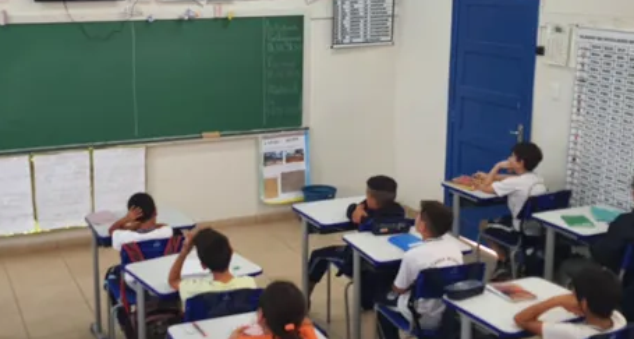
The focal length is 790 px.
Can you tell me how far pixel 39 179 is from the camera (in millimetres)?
6043

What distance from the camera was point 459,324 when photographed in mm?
3732

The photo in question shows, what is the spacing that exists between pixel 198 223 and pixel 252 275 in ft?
10.2

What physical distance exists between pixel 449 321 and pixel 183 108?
3.50m

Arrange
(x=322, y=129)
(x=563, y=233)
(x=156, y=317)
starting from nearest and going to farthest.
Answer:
(x=156, y=317) < (x=563, y=233) < (x=322, y=129)

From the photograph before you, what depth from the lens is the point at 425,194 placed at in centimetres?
722

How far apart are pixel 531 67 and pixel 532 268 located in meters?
1.56

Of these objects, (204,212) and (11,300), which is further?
(204,212)

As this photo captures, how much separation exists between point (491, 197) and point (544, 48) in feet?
3.90

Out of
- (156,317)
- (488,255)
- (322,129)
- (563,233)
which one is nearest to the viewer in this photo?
(156,317)

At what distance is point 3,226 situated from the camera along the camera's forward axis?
600 cm

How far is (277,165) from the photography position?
697cm

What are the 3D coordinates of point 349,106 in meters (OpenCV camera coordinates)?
(0.29, -0.58, 7.25)

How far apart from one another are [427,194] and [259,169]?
5.03ft

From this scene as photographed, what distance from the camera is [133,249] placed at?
413 cm

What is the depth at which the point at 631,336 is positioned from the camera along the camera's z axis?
319cm

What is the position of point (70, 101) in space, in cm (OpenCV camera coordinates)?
(-195, -54, 607)

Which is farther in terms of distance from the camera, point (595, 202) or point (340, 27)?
point (340, 27)

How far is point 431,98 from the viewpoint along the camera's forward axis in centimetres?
703

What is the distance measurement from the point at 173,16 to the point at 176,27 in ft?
0.32

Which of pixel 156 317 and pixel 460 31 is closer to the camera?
pixel 156 317

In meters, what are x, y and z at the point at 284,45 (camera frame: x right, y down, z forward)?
(-0.28, -1.08, 6.78)

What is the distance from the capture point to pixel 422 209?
4075 millimetres
